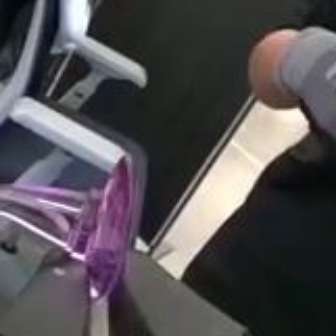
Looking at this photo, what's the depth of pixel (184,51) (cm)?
218.7 cm

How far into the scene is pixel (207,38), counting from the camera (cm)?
215.9 cm

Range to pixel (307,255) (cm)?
71.7 cm

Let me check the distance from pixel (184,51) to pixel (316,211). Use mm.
1525 mm

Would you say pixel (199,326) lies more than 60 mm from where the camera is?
yes

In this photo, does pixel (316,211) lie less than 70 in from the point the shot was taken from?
yes

